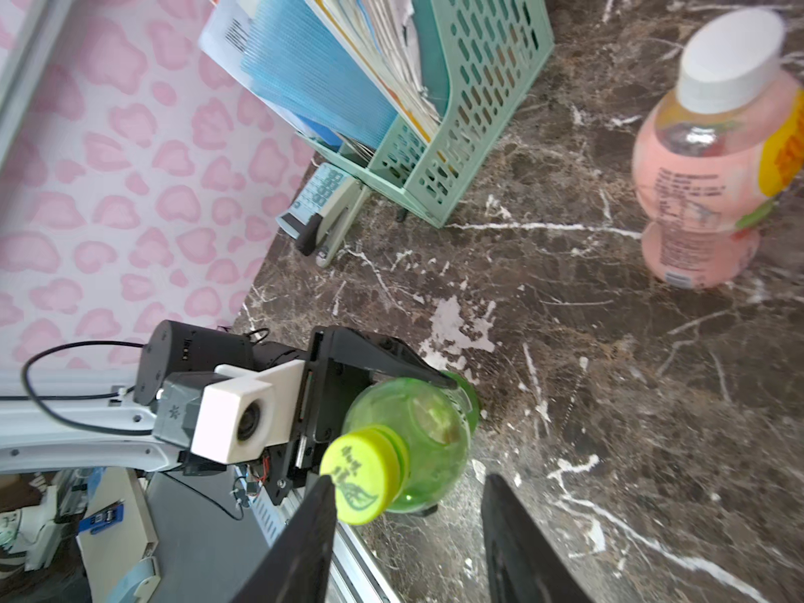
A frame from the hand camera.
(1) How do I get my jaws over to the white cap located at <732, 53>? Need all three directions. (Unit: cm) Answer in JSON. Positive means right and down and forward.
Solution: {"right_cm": 12, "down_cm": -11, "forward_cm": 9}
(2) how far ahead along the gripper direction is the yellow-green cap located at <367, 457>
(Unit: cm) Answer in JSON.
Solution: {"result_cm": 3}
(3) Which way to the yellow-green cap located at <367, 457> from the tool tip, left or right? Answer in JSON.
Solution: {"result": "left"}
